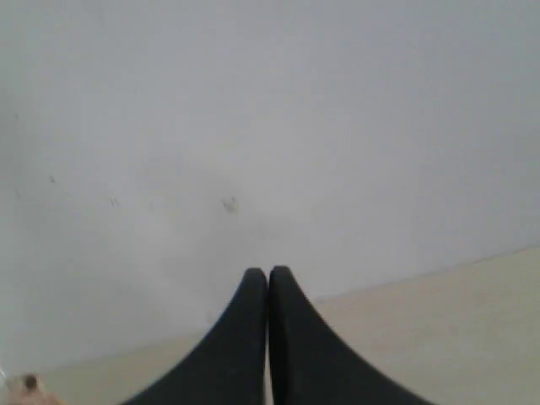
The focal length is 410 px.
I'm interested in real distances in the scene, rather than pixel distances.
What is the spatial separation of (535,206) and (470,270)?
0.137 metres

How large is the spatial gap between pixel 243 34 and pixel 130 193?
0.324 meters

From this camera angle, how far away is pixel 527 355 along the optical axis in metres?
0.459

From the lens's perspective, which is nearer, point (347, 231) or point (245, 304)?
point (245, 304)

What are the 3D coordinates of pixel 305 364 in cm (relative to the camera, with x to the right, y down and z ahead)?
(0.6, 3.0, 7.0)

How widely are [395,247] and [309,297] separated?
0.176 m

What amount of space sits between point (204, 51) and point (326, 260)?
1.307ft

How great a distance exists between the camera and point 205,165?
693 mm

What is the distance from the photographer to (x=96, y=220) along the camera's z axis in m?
0.730

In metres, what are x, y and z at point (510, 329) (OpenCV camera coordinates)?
(0.293, 0.175, 0.509)

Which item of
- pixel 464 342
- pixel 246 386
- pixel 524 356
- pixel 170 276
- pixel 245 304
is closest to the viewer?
pixel 246 386

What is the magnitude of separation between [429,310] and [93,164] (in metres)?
0.580

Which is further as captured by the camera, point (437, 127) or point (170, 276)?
point (170, 276)

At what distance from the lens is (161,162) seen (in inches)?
27.39

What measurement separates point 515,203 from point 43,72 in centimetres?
75.6

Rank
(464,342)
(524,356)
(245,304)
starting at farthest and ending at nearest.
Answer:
(464,342) → (524,356) → (245,304)

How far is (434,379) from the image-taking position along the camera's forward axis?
0.481m

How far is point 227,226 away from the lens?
72.1cm

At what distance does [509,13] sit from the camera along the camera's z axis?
57.8 cm

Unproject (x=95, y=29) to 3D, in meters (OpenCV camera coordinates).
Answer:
(-0.261, -0.235, 0.633)

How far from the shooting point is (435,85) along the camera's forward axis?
62.3cm

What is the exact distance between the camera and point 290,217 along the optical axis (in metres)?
0.708
